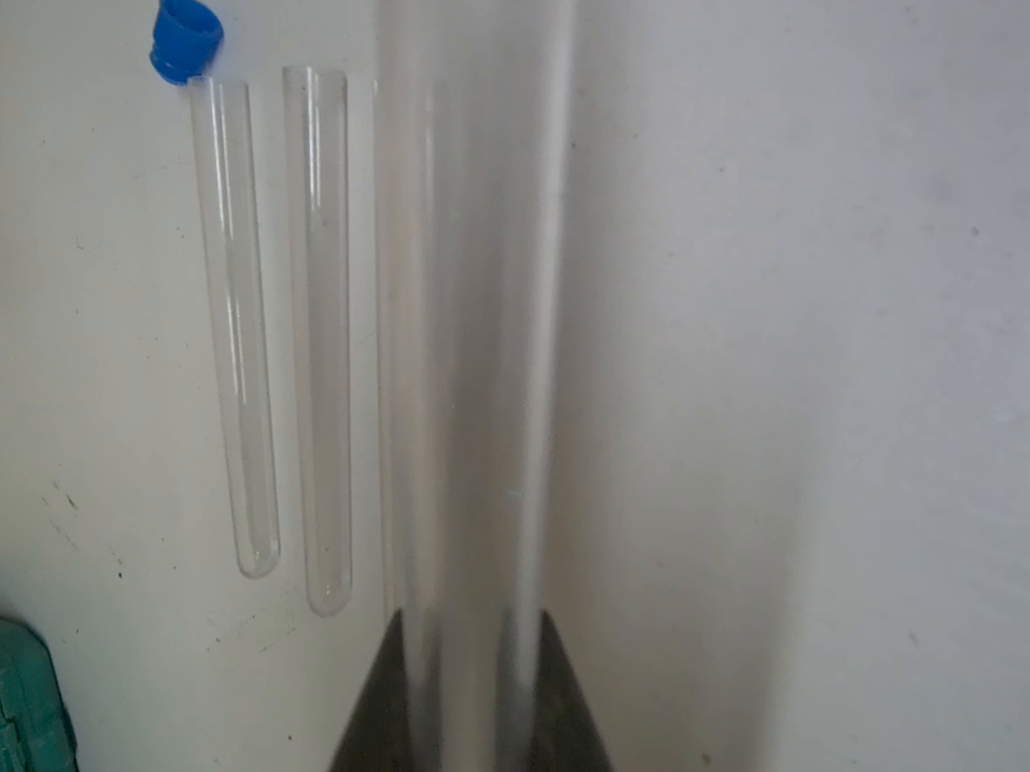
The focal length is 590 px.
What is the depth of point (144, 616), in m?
0.262
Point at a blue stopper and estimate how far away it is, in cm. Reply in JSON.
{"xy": [187, 38], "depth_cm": 16.3}
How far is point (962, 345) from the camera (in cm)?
9.3
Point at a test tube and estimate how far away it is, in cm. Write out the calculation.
Location: (216, 97)
Opposite edges: (217, 80), (265, 574)
Size in pixels = sqrt((265 - 217)^2 + (574 - 80)^2) = 496 px
Real size ≈ 15.5 cm
Depth = focal length * real size / size in pixels = 590 * 15.5 / 496 = 18.4 cm
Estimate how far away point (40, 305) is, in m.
0.261
